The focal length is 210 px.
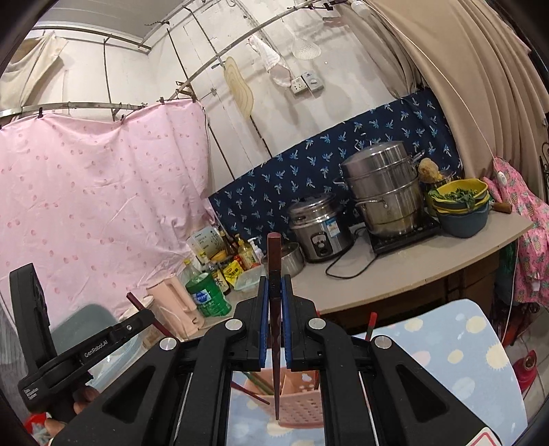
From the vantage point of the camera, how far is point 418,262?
554mm

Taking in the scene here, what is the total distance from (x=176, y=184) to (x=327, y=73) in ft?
3.450

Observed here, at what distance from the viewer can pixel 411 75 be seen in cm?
69.0

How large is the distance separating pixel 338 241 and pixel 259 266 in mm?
397

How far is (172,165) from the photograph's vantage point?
1021 mm

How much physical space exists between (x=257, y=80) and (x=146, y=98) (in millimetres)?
779

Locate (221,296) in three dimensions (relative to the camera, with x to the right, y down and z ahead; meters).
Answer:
(-0.226, 0.274, 0.831)

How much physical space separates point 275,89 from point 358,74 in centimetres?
49.6

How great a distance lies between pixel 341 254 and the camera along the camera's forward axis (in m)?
0.879

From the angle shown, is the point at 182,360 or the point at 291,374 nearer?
the point at 182,360

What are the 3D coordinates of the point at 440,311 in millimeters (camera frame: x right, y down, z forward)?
(395, 195, 370)

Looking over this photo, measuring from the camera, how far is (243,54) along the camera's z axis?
1004 millimetres

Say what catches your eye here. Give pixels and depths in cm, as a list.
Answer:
- pink basket [295, 404]: 25.0 cm

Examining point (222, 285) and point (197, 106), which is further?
point (197, 106)

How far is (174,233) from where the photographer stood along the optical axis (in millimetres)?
1028

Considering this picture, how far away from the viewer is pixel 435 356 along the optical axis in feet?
0.895

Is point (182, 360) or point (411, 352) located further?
point (411, 352)

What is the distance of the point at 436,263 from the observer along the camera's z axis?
0.492 m
